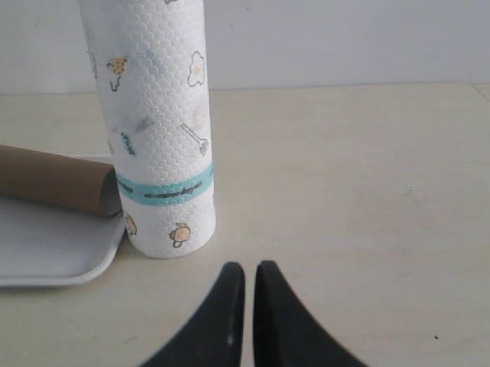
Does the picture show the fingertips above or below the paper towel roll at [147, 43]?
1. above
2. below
2
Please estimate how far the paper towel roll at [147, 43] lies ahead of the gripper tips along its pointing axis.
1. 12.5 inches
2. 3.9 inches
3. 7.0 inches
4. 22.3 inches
3
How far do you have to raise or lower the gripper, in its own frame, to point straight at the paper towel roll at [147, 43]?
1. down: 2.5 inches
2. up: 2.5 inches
2
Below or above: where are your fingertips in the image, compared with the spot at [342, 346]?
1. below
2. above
2
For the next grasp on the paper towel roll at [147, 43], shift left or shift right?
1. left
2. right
1
